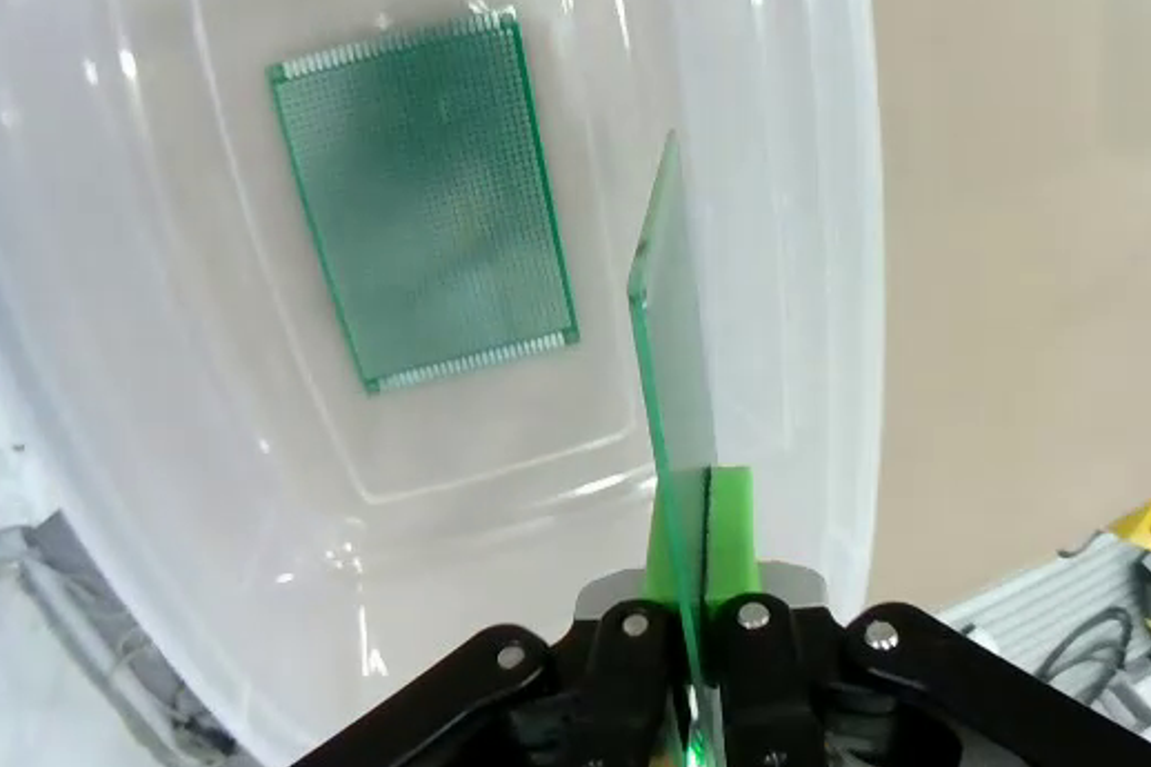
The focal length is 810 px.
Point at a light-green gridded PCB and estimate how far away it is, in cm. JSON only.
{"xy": [409, 127], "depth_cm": 24.9}
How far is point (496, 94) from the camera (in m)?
0.253
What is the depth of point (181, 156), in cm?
23.2
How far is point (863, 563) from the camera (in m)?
0.237
